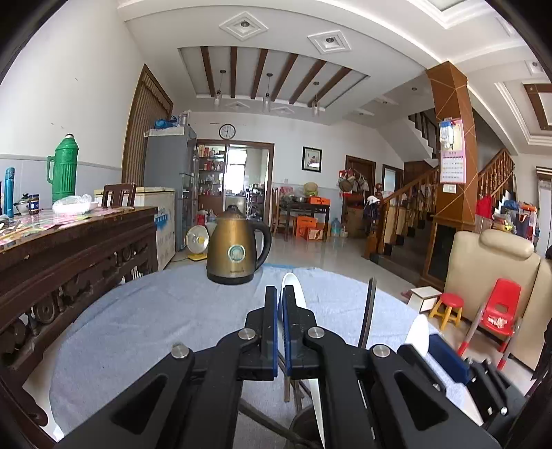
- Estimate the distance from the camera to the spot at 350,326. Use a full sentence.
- Measured from the camera, the spot at 350,326 is 0.44 m away.
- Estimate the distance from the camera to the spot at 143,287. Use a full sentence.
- Measured from the camera, the spot at 143,287 is 0.52 m away.
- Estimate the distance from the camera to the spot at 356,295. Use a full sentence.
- Measured from the camera, the spot at 356,295 is 0.60 m away.
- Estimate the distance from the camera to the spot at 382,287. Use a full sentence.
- Measured from the camera, the spot at 382,287 is 2.10 m away.
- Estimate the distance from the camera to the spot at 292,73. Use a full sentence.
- Measured from the camera, the spot at 292,73 is 2.57 m away.
